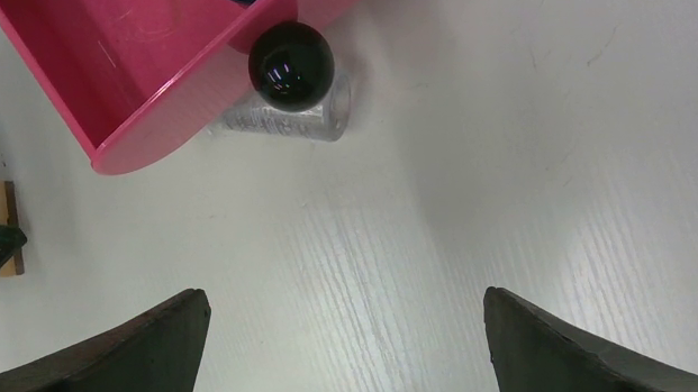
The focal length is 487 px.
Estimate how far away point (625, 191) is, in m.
0.217
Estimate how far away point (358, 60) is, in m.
0.248
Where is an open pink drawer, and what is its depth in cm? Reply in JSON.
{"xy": [154, 62], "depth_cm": 20.5}
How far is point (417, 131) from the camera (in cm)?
24.3
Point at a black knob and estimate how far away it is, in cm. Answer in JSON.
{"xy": [290, 65], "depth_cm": 16.4}
